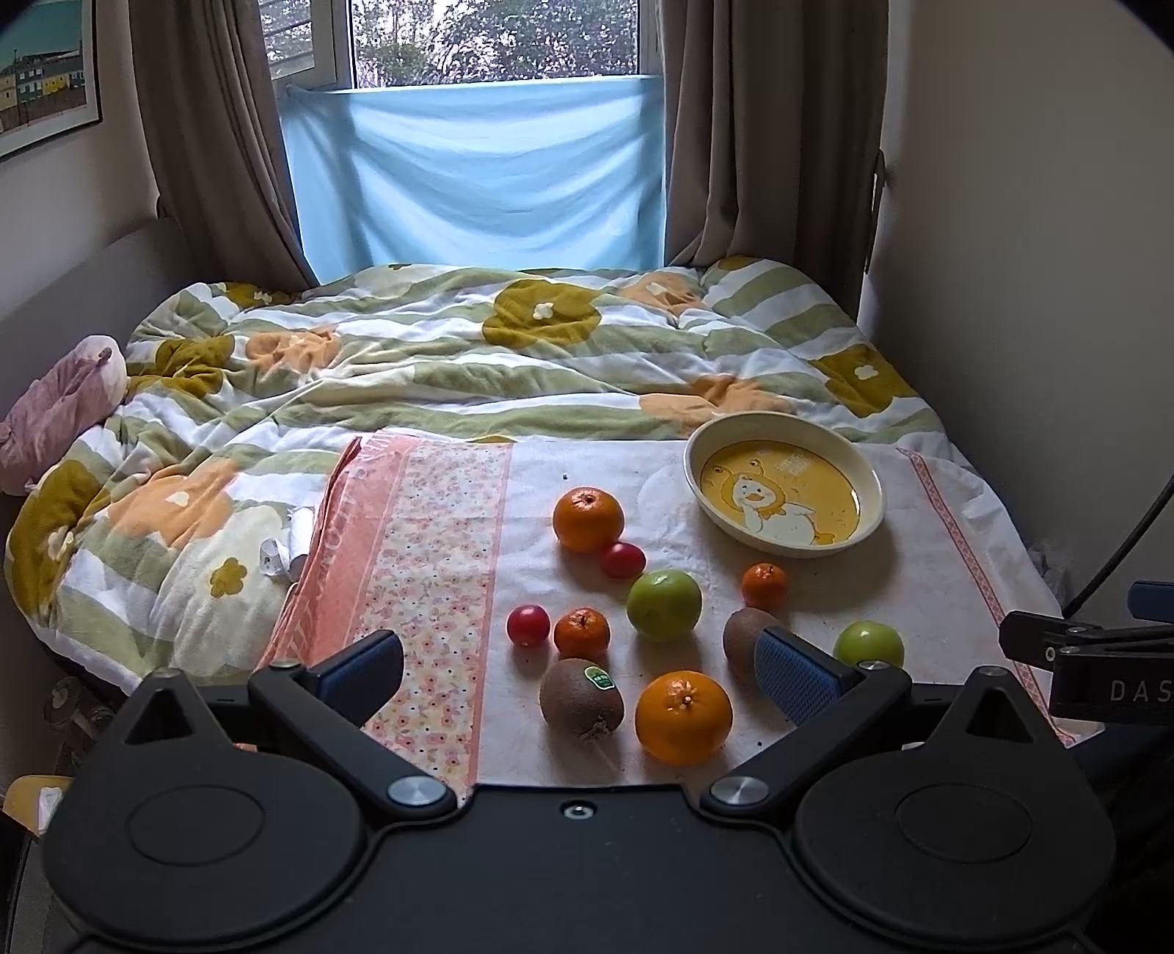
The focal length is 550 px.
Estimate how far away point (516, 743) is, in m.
0.331
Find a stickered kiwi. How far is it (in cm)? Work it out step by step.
Pixel: (582, 697)
Edge pixels: (539, 697), (621, 697)
Span in the image = 621 - 539 = 82 px
Physical span ≈ 5.1 cm
Distance from the camera = focal length × physical span / span in the image = 550 × 5.1 / 82 = 34.2 cm
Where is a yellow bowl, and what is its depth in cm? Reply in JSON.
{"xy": [867, 476], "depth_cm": 47.8}
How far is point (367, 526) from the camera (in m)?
0.475
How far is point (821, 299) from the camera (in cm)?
111.5
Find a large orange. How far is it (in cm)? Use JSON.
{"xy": [684, 717], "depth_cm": 29.7}
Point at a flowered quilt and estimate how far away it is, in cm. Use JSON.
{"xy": [454, 366], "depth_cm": 96.9}
